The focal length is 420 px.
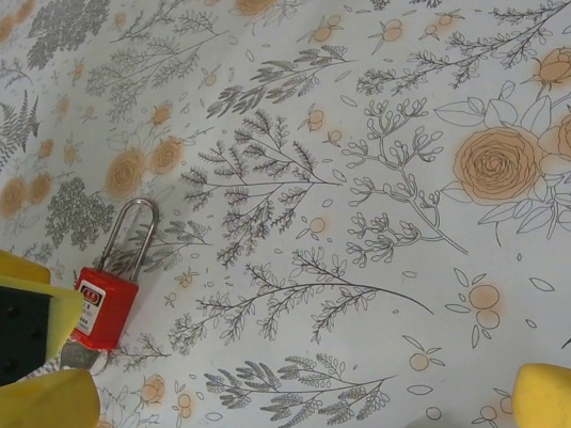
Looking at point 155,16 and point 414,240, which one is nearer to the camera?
point 414,240

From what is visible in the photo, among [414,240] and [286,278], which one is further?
[286,278]

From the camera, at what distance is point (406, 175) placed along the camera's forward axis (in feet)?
0.72

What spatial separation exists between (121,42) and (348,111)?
9.67 inches

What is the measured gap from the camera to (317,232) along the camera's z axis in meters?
0.23

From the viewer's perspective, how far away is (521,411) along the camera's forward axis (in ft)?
0.29

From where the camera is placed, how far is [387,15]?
0.26 meters

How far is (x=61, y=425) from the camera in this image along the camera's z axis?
0.268 feet

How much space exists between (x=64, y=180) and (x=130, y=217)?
96mm

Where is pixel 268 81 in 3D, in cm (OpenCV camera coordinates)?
(-1.1, -8.9, 28.5)

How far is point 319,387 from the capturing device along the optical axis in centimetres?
20.9

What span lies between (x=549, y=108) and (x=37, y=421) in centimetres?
22.8

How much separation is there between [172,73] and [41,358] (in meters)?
0.23

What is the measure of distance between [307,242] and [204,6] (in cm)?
22.4

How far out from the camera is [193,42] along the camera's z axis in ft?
1.10

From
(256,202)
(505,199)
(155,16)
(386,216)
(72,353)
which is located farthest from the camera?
(155,16)

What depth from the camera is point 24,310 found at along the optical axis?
0.20 m

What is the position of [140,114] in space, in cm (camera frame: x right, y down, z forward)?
(-11.6, -7.9, 33.9)

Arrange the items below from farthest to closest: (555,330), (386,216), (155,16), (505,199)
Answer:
(155,16) > (386,216) > (505,199) > (555,330)

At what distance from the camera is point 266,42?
11.67 inches

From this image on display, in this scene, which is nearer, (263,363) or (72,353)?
(263,363)

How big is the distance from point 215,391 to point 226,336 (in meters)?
0.03

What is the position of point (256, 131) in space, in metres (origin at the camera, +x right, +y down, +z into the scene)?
(-0.019, -0.054, 0.278)
